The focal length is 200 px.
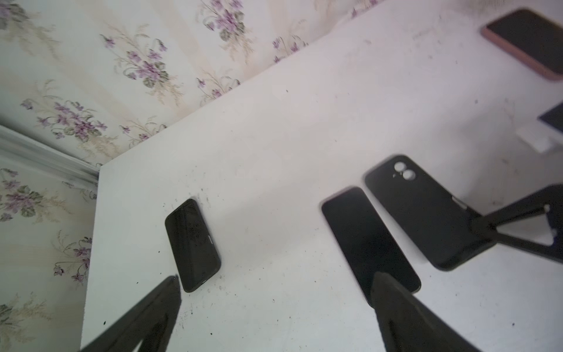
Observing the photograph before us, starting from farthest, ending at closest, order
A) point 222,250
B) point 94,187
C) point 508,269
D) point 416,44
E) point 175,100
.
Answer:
point 94,187 → point 175,100 → point 416,44 → point 222,250 → point 508,269

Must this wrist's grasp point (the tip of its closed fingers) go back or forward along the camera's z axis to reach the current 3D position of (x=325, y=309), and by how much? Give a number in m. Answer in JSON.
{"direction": "forward", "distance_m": 0.177}

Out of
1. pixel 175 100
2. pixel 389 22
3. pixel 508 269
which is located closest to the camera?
pixel 508 269

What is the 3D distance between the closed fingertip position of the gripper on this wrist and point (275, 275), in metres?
0.235

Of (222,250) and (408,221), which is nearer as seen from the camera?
(408,221)

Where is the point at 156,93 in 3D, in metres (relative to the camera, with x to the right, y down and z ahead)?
(-0.305, -0.189, 0.497)

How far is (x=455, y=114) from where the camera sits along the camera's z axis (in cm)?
32.3

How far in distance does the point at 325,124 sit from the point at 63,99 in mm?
587

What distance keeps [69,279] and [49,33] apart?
47.3 cm

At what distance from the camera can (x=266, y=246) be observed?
329 mm

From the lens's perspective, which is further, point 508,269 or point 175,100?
point 175,100

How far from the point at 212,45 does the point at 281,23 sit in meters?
0.177

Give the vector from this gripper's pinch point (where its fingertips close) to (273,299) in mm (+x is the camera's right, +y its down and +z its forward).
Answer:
(-6, 124, 202)

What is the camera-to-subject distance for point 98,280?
1.326ft

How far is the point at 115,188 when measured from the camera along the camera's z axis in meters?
0.503

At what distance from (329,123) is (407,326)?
0.353m

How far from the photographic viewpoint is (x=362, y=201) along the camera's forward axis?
0.308 metres

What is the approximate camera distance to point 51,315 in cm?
38.7

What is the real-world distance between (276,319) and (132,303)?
27.6cm

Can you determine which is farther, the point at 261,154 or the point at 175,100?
the point at 175,100

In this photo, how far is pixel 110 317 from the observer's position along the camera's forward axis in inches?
14.28

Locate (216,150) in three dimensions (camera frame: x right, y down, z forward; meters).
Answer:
(-0.138, -0.050, 0.451)

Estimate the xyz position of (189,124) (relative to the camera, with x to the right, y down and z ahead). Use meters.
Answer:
(-0.231, -0.119, 0.517)

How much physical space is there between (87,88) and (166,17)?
237 millimetres

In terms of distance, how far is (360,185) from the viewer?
1.064 feet

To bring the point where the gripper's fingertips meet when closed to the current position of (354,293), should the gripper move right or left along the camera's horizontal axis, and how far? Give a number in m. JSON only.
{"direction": "right", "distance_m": 0.105}

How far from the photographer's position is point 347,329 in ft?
0.839
